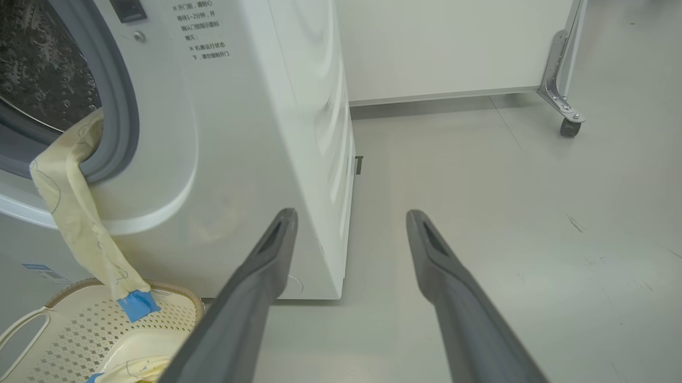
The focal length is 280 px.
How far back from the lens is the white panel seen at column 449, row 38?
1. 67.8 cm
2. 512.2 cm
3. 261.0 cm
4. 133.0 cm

1

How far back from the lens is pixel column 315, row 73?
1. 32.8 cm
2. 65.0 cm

1

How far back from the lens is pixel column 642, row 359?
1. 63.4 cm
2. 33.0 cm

2

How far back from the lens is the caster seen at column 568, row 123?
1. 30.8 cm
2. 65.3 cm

2

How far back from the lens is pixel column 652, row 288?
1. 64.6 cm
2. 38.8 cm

2

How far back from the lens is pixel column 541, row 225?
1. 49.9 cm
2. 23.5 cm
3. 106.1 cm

1

